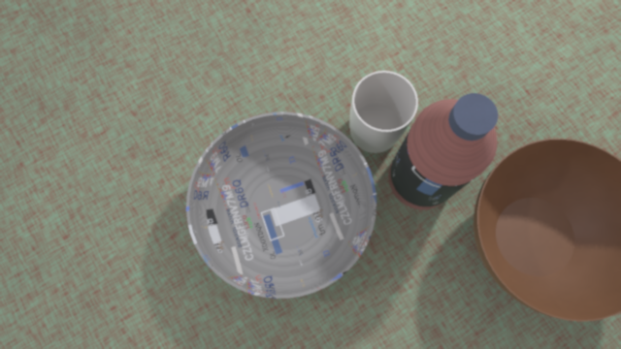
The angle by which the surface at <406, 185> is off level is 90 degrees.
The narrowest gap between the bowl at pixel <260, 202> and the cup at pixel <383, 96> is 0.013 metres.
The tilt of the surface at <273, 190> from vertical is 90 degrees.
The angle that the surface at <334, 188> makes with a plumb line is 60 degrees.
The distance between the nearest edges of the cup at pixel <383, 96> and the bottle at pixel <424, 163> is 0.006 metres.
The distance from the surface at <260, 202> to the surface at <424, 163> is 0.181 metres.
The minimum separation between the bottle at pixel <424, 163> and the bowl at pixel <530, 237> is 0.010 metres.
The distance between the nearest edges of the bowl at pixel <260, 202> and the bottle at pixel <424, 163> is 0.025 metres.
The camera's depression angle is 75 degrees.
